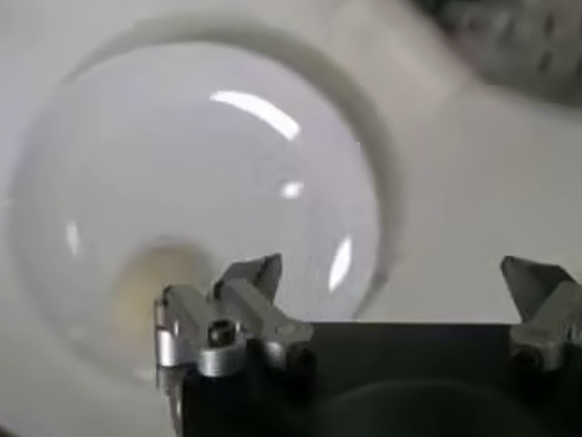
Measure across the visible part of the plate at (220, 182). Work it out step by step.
Physical size: about 29.6 cm
Opposite edges: (13, 245), (364, 147)
Apparent size = sqrt((364 - 13)^2 + (245 - 147)^2) = 364 px
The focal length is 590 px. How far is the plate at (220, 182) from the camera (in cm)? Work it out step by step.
Distance = focal length * physical size / apparent size = 590 * 29.6 / 364 = 48.0 cm
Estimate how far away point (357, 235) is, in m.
0.52
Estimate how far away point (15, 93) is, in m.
0.48
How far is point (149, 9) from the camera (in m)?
0.48
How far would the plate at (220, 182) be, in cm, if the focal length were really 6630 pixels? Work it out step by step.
Distance = focal length * physical size / apparent size = 6630 * 29.6 / 364 = 539.1 cm
